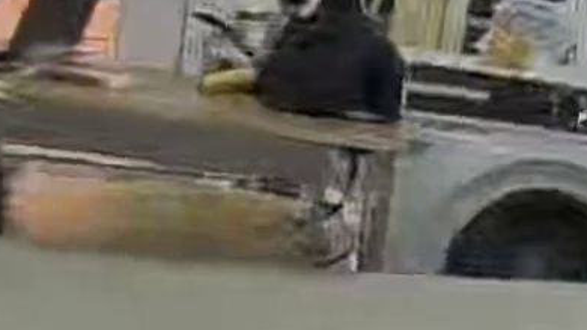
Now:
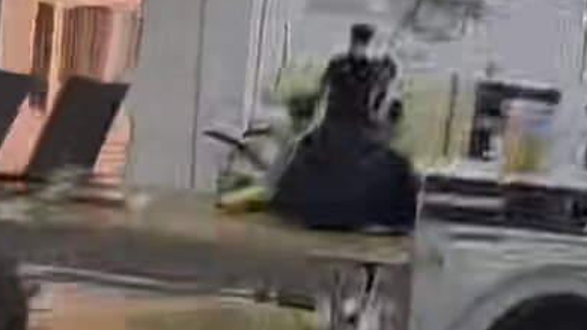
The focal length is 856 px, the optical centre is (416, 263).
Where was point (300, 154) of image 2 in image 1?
[288, 40]
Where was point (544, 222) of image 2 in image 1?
[531, 117]
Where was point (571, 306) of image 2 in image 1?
[555, 202]
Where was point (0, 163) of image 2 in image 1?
out of view
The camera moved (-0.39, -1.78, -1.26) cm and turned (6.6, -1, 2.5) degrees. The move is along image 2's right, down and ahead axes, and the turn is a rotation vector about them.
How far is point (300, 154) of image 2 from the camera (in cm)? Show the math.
In image 1: (288, 40)
Lens distortion: too large to triangulate
Estimated depth ≈ 146.3 cm
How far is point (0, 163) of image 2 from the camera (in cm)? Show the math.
In image 1: out of view, so can't triangulate
Estimated depth ≈ 145.9 cm
